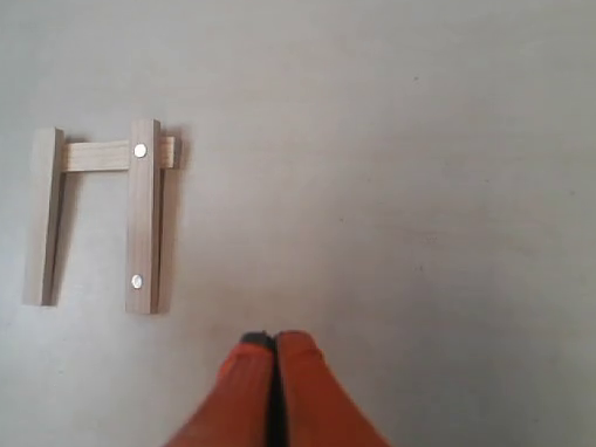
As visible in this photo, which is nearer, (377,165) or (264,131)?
(377,165)

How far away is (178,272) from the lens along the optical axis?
1.038 ft

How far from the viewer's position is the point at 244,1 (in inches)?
12.91

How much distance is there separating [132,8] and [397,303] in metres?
0.246

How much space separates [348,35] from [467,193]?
0.340 ft

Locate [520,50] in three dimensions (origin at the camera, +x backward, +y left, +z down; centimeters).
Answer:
(-26.3, -9.9, -7.7)

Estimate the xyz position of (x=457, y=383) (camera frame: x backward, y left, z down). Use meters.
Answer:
(-0.252, -0.068, 0.069)

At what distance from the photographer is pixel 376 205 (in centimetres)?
27.8

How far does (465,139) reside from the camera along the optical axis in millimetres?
267

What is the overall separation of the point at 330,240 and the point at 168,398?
12.2cm

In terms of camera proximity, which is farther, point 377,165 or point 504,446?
point 377,165

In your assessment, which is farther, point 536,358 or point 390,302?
point 390,302

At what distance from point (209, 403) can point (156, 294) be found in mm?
238

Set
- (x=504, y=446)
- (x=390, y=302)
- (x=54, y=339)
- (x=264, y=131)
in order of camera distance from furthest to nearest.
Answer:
(x=54, y=339) → (x=264, y=131) → (x=390, y=302) → (x=504, y=446)

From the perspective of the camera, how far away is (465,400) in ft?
0.820

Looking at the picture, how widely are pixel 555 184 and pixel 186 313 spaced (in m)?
0.191

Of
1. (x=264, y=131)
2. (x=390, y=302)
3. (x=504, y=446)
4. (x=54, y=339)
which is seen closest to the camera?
(x=504, y=446)

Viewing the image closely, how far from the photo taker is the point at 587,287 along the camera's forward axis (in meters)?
0.239

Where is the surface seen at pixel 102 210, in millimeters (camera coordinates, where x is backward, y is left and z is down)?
(-343, 117, -8)

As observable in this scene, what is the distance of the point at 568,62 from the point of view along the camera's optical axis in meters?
0.255

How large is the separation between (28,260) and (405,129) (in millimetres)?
242

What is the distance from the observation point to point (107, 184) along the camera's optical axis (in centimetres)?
34.5

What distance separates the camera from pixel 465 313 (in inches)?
10.05
